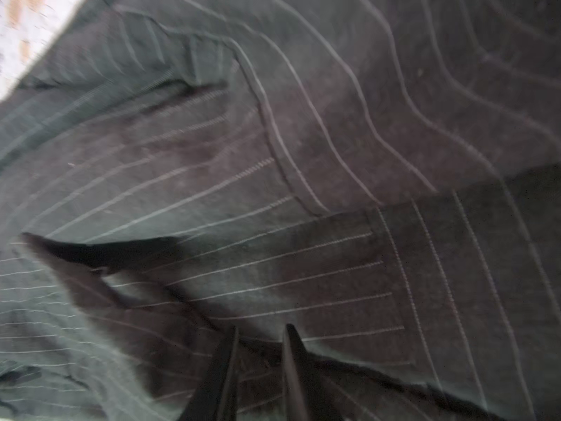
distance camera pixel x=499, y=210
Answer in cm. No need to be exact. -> Maybe 8 centimeters.
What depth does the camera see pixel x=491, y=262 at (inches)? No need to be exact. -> Looks like 3 inches.
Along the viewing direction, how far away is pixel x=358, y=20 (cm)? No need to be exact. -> Close to 7 centimeters.
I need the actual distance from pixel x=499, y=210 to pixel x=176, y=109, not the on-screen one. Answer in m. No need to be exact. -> That's roughly 0.12 meters.
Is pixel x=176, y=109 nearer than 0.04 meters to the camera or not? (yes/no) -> no
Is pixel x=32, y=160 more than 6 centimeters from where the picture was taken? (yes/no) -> yes
